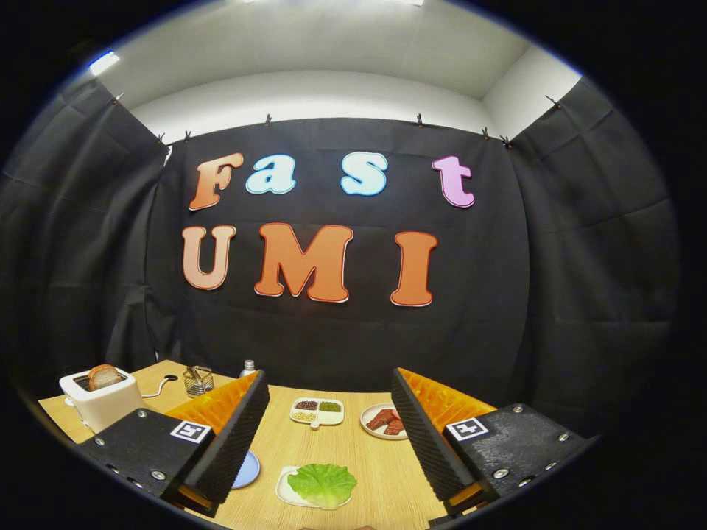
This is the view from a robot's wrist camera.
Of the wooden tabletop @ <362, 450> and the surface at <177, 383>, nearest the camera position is the wooden tabletop @ <362, 450>.
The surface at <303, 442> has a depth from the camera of 16.9 in.
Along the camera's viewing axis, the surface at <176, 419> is 2.2 in out.
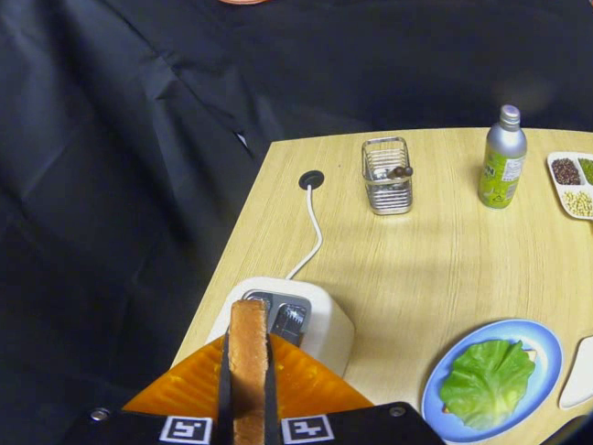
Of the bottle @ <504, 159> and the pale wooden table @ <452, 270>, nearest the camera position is the bottle.
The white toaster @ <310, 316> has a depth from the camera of 10.8 in.
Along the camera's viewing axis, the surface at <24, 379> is 13.5 in out.
